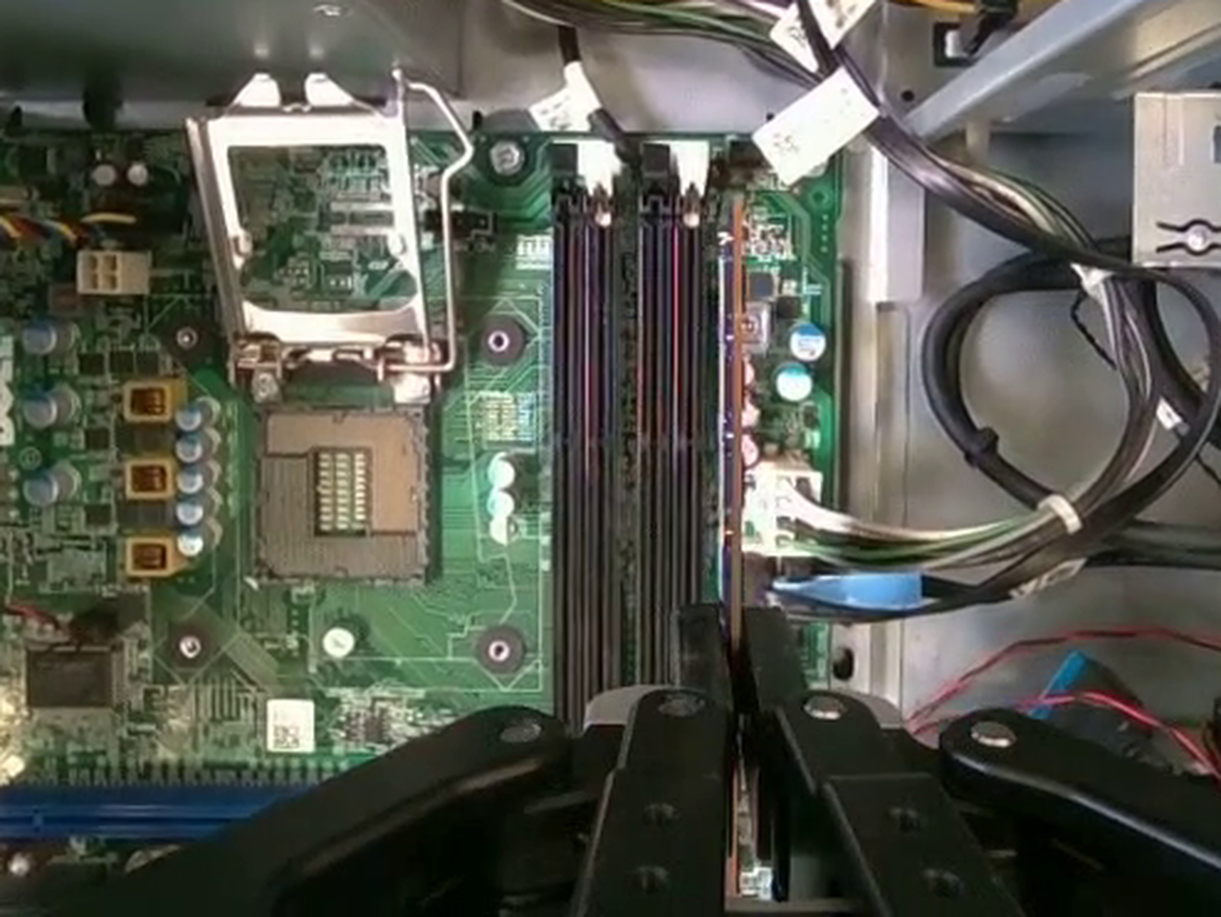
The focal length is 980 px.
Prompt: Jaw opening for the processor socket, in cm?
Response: 4.0 cm

